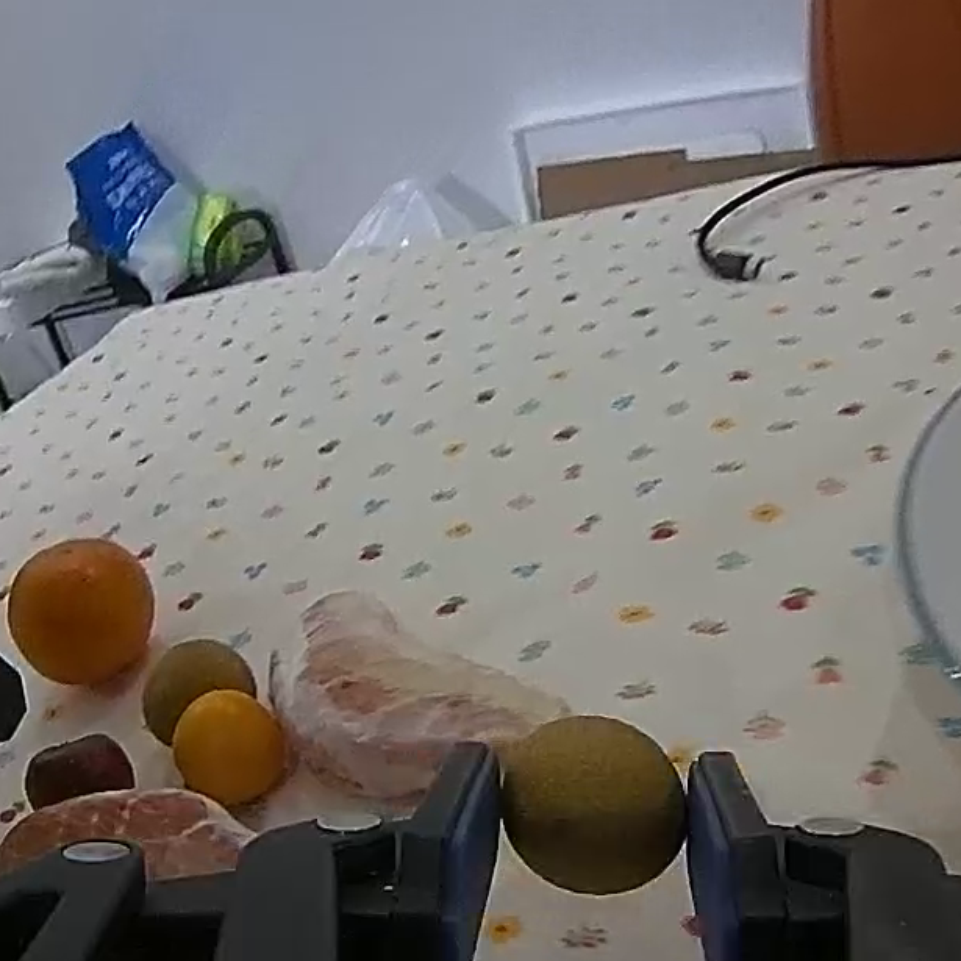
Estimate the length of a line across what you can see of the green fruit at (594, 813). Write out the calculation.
Actual span ~ 2.1 cm
Edges: (589, 716), (599, 896)
Span in pixels = sqrt((599 - 589)**2 + (896 - 716)**2) = 180 px
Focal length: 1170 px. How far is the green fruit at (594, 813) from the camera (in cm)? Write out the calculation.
Distance = focal length * actual span / span in pixels = 1170 * 2.1 / 180 = 13.7 cm
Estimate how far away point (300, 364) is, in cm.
47.8
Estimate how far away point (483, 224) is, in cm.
179.6
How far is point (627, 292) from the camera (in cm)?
45.4
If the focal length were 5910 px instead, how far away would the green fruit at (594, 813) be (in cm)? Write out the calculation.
Distance = focal length * actual span / span in pixels = 5910 * 2.1 / 180 = 69.0 cm
